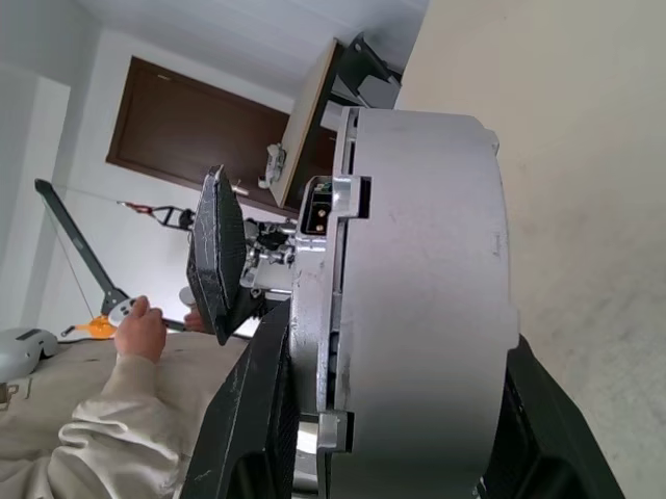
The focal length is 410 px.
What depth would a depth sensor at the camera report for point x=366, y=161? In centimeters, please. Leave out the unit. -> 7.5
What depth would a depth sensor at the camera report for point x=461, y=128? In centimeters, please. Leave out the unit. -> 8.2
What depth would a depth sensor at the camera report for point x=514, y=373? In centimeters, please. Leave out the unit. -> 6.8
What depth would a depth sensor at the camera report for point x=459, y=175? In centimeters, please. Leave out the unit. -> 7.3
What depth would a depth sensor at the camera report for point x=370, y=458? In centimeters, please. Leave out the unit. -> 6.6
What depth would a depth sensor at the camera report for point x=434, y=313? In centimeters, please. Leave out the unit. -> 6.4
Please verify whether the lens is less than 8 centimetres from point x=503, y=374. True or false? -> true
